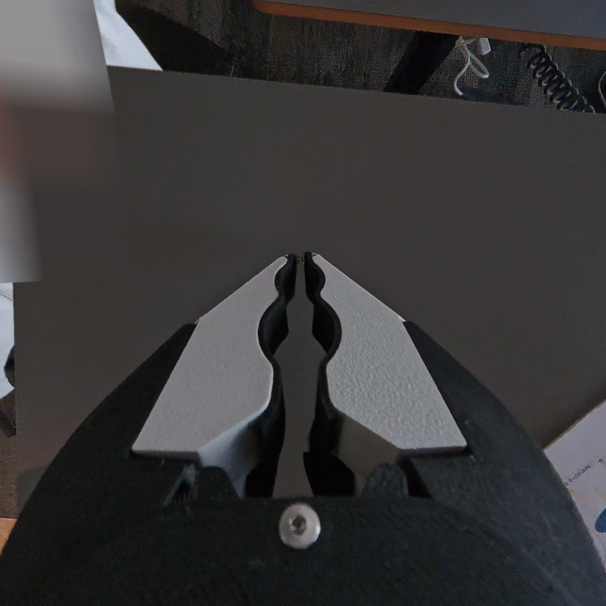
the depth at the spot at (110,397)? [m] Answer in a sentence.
I'd estimate 0.076m.
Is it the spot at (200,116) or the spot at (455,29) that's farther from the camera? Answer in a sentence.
The spot at (455,29) is the more distant one.
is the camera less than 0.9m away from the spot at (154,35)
yep
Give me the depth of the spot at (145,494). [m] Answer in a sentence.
It's roughly 0.059m from the lens.
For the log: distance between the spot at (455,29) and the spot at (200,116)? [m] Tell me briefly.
roughly 0.637m
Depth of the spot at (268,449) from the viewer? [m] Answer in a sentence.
That's 0.076m.
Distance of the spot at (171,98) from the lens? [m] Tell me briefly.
About 0.151m from the camera.
